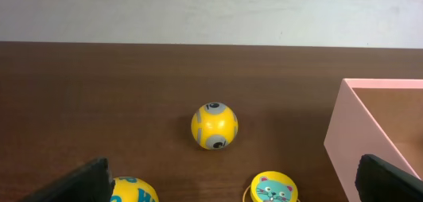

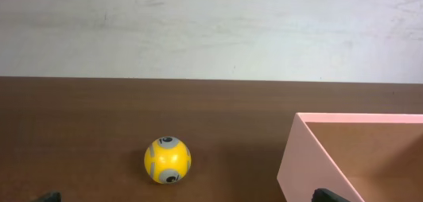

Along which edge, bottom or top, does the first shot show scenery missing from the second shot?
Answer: bottom
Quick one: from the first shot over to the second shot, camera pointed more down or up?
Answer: up
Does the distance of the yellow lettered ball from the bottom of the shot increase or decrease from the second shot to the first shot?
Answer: increase
